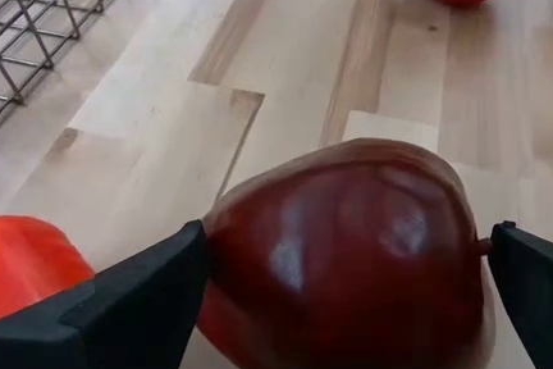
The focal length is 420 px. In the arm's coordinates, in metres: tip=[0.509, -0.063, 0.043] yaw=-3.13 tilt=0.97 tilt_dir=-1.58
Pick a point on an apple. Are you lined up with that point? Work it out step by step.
Apple: at (347, 272)
Spot straight below the gripper: (351, 242)
Offset right in the picture ≈ -0.003 m
Offset up in the picture ≈ -0.014 m
Picture right, in the arm's axes = (cos(yaw), sin(yaw)) = (cos(-3.13), sin(-3.13)) = (-1.000, -0.012)
Picture up, in the arm's axes = (-sin(yaw), cos(yaw)) = (0.012, -1.000)
Move = offset right × picture right + offset up × picture up = -0.003 × (-1.000, -0.012) + (-0.014) × (0.012, -1.000) = (0.003, 0.014) m
Goal = tip + move = (0.509, -0.063) + (0.003, 0.014) = (0.512, -0.049) m
Length of the move = √(0.003² + 0.014²) = 0.014 m
Lined up (within 0.02 m)? 0.014 < 0.02, so yes
